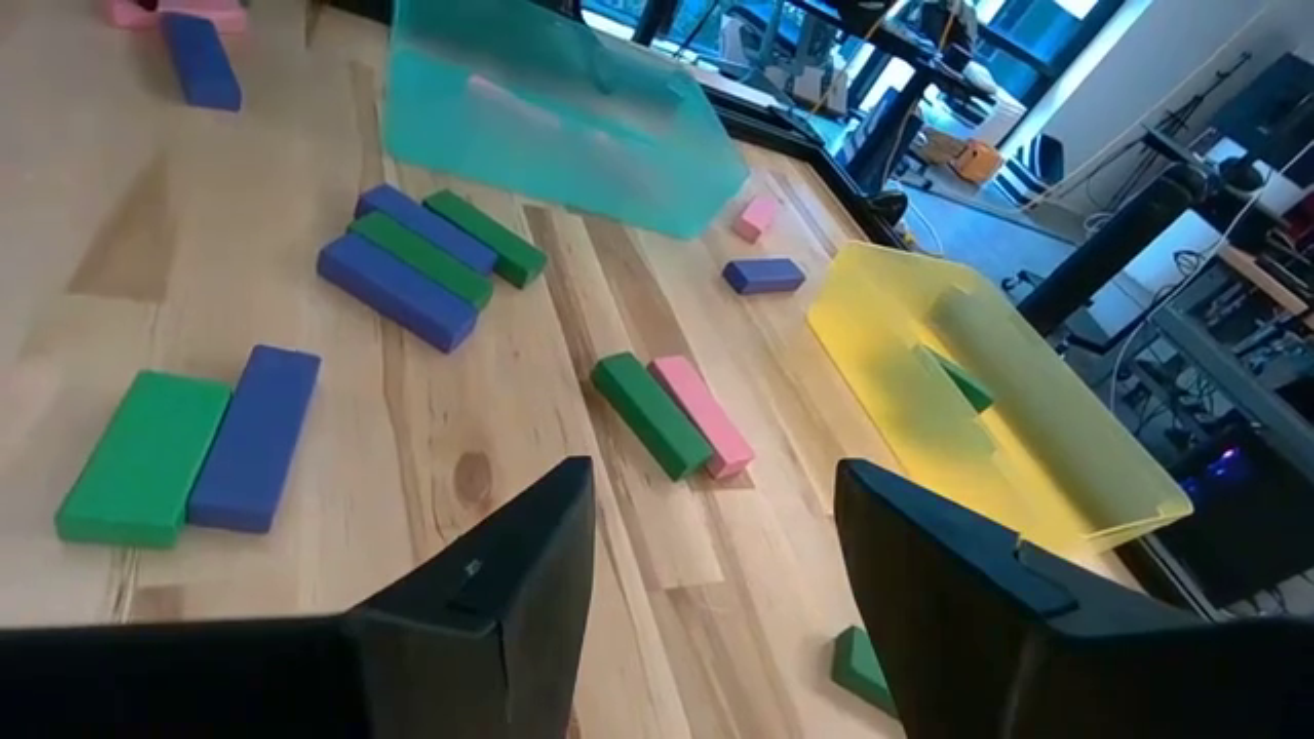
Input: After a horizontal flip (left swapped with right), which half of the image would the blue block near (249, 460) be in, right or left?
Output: right
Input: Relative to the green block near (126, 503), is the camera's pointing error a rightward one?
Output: yes
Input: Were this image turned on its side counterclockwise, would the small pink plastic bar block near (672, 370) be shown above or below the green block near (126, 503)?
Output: above
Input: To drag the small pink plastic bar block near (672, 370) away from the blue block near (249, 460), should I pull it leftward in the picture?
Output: no
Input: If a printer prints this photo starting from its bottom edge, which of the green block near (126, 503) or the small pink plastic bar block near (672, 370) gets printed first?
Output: the green block
